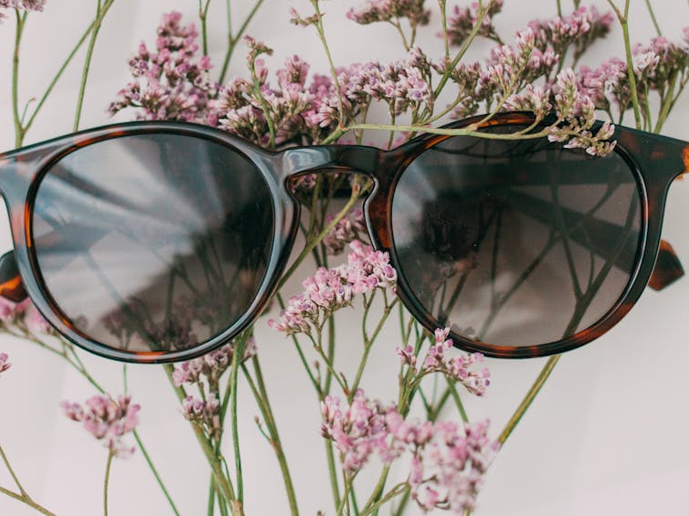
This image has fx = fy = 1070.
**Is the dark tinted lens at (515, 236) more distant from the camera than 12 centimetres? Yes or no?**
yes

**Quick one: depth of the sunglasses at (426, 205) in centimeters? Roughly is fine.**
22 centimetres

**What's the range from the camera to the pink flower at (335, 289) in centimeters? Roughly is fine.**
20 centimetres

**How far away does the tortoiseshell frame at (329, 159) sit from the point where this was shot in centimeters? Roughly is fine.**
21 centimetres

